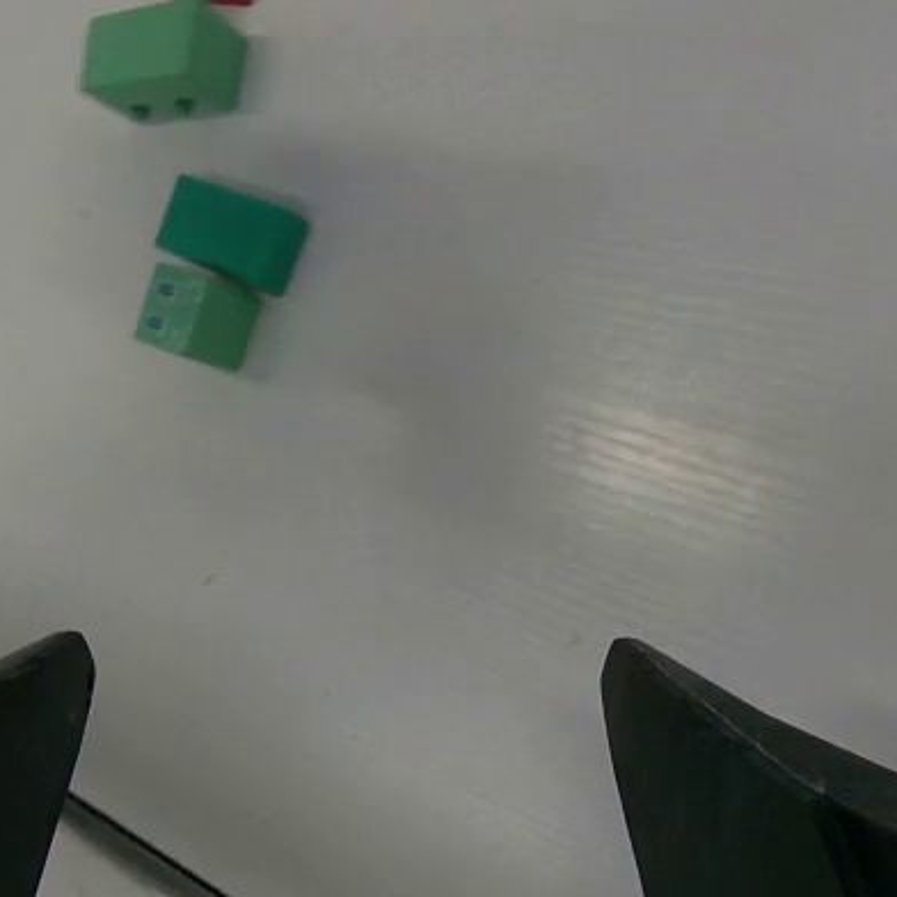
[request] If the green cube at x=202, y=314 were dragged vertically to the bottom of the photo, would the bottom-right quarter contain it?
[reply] no
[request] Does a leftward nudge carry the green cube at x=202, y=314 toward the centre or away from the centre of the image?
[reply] away from the centre
